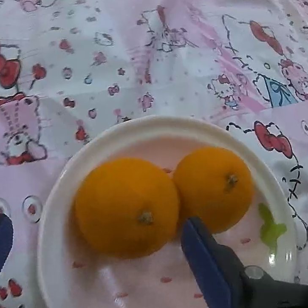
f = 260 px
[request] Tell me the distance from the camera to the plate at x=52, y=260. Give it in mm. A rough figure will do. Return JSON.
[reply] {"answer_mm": 137}
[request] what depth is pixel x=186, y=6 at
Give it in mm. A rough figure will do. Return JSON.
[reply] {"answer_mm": 291}
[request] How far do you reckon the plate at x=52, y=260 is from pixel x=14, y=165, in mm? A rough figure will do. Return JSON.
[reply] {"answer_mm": 70}
